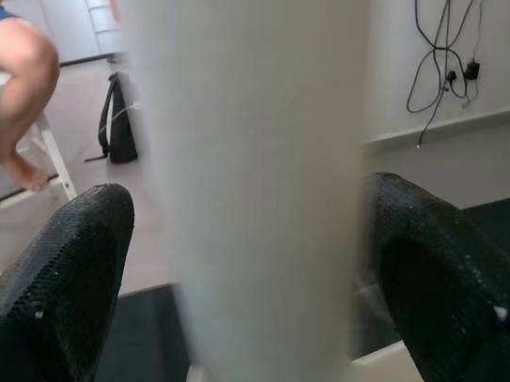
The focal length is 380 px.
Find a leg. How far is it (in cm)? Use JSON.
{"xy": [33, 62], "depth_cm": 95.7}
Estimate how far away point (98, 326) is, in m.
0.070
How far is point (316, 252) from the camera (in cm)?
7.4
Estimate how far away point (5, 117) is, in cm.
101.8
